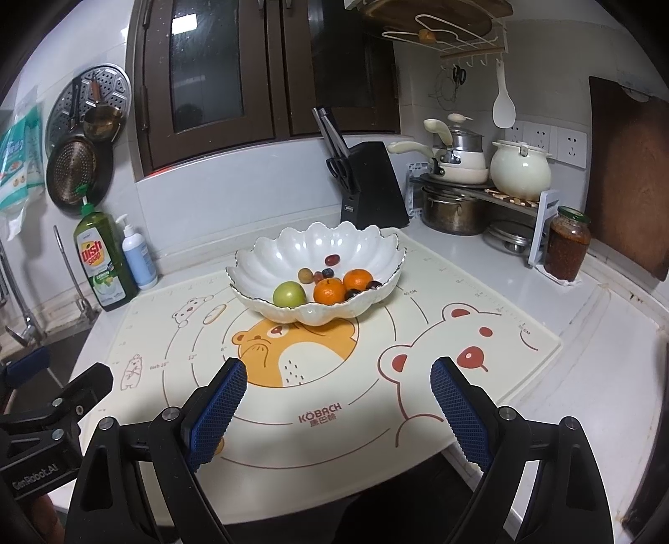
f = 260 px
**Question:** The green apple near column 289, row 293 vs the surface at column 305, row 426: how much deeper into the scene is the first, in millimetres? No need to be exact. Digits only.
**Answer:** 119

**Question:** ok so the white scalloped bowl near column 267, row 255 and the bear-print baking mat near column 481, row 376, which one is further away from the camera in this shot
**Answer:** white scalloped bowl

**Question:** quick q: the surface at column 455, row 108 under 1000 millimetres from the cam?
**Answer:** yes

**Question:** How far does the camera sit from the surface at column 499, row 286, in millimetres? No need to be exact. Digits only.
**Answer:** 406

**Question:** Camera-to-surface at column 307, row 402 range, in millimetres? No need to be exact. Digits only.
**Answer:** 254

